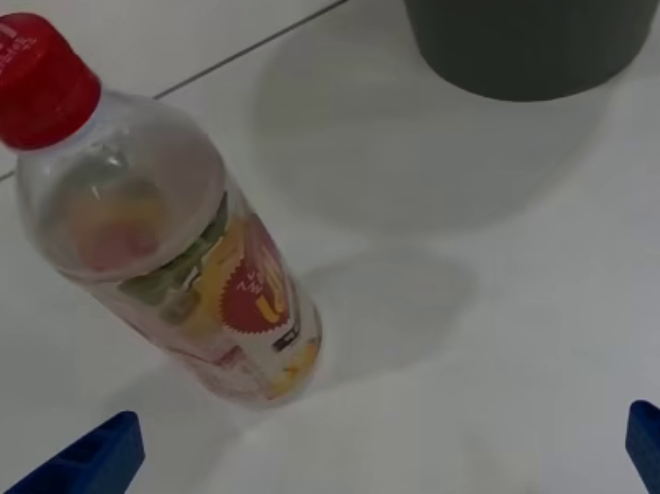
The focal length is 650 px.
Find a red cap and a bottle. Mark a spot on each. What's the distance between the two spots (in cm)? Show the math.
Red cap: pixel (38, 86), depth ~ 16.7 cm
Bottle: pixel (149, 215), depth ~ 19.9 cm
Gap across the image ~ 3.6 cm
Depth gap = 19.9 - 16.7 = 3.2 cm
Distance = sqrt(gap across the image**2 + depth gap**2) = sqrt(3.6**2 + 3.2**2) = 4.8 cm
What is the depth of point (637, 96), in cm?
38.8
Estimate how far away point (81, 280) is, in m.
0.209
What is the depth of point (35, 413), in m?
0.347
